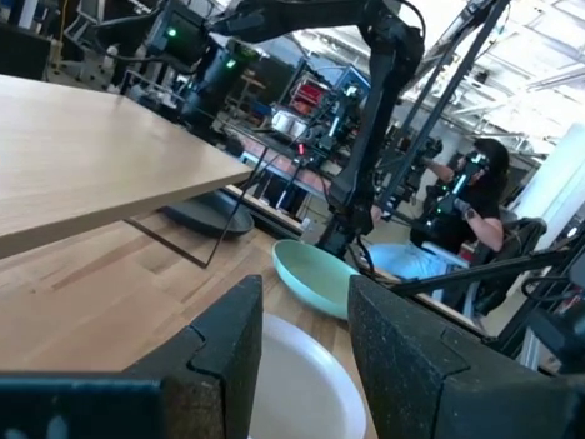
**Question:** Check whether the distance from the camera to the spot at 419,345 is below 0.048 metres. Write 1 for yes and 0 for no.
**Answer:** 0

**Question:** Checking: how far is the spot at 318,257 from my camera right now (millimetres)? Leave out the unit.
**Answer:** 706

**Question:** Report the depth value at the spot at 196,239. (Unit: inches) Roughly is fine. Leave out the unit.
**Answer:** 24

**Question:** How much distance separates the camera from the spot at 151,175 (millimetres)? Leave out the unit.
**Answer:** 298

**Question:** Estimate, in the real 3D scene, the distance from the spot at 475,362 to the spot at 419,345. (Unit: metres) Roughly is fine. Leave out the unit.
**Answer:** 0.01

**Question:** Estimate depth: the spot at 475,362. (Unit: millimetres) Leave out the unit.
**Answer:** 64

